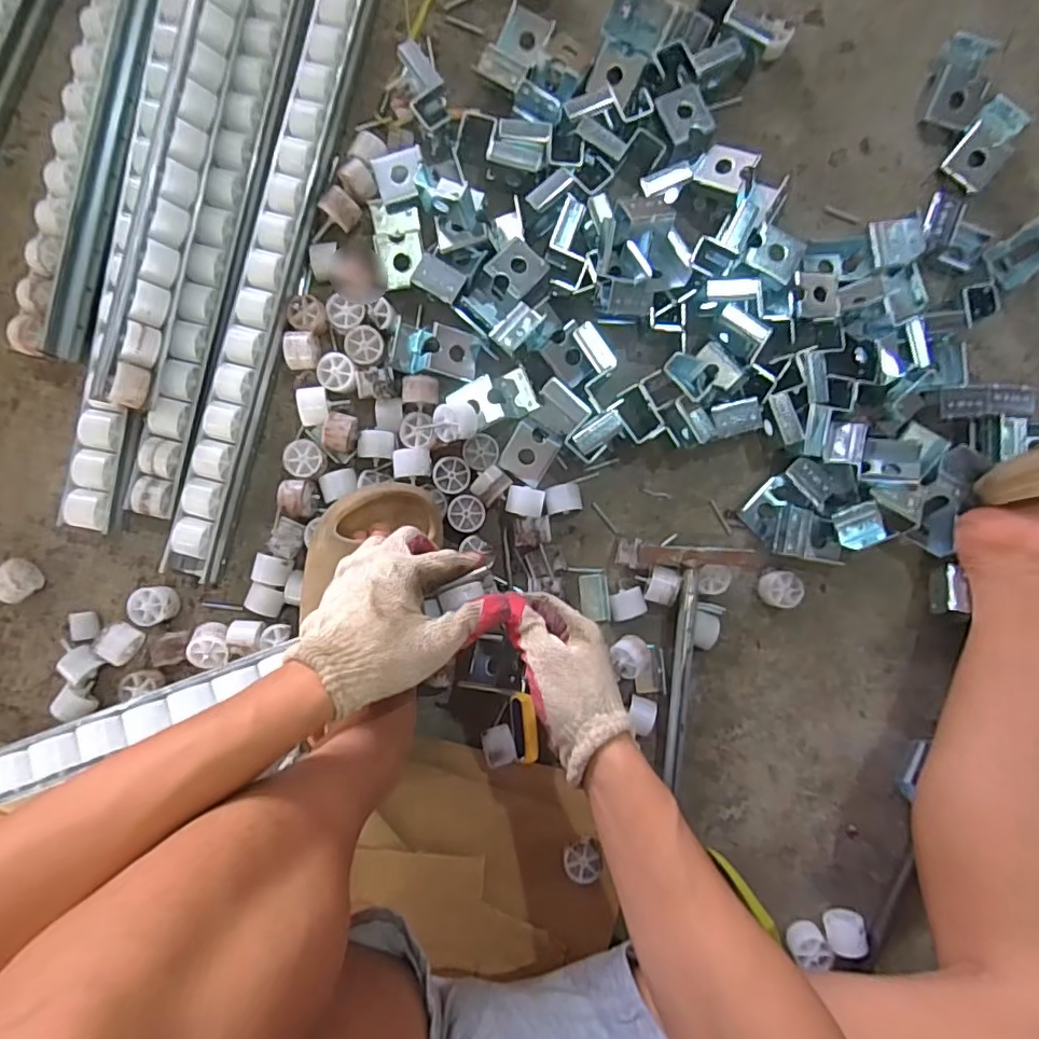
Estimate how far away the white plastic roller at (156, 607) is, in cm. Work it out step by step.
Edges: (125, 606), (181, 606)
Actual span: about 5.2 cm
Span in the image = 181 - 125 = 56 px
Focal length: about 610 px
Distance = focal length * actual span / span in the image = 610 * 5.2 / 56 = 56.6 cm
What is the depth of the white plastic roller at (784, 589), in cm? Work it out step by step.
Edges: (756, 590), (805, 590)
Actual span: about 4.8 cm
Span in the image = 805 - 756 = 49 px
Distance = focal length * actual span / span in the image = 610 * 4.8 / 49 = 59.8 cm
